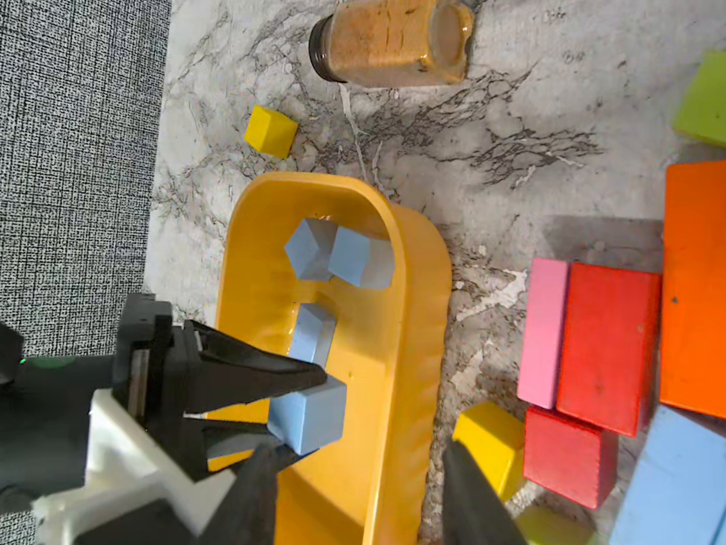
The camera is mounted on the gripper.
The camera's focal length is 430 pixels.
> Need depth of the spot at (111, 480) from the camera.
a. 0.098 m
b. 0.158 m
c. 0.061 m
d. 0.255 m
b. 0.158 m
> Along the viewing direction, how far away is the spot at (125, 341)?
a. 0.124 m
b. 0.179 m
b. 0.179 m
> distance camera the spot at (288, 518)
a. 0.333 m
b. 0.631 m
a. 0.333 m
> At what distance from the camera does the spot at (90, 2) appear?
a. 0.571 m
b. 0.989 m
a. 0.571 m
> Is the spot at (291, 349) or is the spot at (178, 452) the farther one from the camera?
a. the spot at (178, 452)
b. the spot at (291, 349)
b. the spot at (291, 349)
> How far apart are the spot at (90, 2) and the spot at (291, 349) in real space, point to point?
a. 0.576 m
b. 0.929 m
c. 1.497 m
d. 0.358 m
a. 0.576 m
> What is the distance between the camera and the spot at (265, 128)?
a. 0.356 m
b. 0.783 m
a. 0.356 m
